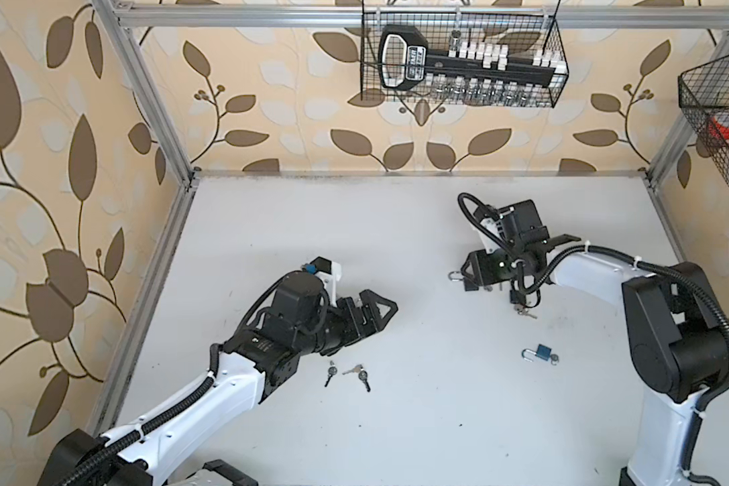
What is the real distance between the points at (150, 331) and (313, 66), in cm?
62.9
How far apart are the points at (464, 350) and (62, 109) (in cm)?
81.7
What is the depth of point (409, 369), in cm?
91.5
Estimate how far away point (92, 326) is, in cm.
89.6
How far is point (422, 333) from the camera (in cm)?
97.2
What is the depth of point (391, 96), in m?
1.134
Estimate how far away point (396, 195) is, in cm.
122.6
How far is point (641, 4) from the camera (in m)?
0.931
